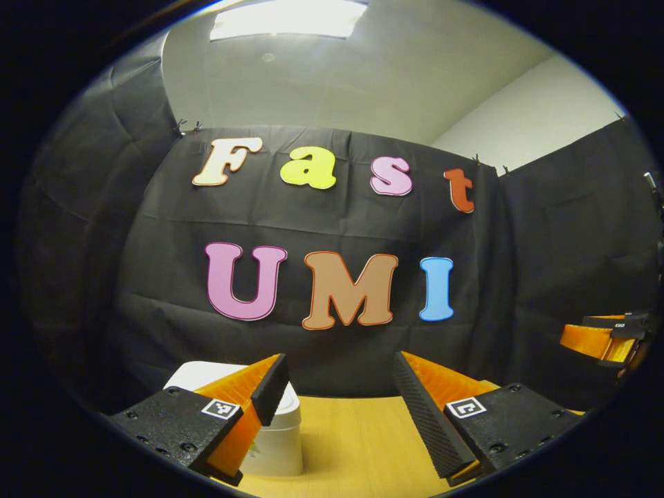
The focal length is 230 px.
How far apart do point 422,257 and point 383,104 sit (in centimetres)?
172.1

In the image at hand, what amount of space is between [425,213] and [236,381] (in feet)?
2.697

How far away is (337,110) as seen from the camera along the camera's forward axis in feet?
5.486

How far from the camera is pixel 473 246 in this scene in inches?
28.43

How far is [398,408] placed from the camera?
1.720 feet

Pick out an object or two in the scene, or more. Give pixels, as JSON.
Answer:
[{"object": "table", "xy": [357, 442]}, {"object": "bin", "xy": [278, 435]}]

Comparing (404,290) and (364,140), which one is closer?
(404,290)

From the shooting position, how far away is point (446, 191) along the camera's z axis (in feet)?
2.612

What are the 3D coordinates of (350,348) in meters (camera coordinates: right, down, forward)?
(0.060, 0.389, 0.682)

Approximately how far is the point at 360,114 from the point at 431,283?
186.9cm

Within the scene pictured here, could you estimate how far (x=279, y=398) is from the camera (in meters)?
0.105

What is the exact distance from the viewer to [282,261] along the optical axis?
694 mm

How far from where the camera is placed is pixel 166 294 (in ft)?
2.025

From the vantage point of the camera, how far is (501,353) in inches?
22.08

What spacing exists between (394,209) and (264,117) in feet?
6.235

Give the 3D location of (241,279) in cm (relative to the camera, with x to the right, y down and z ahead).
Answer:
(-30.2, 11.4, 67.3)

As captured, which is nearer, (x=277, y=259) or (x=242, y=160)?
(x=277, y=259)
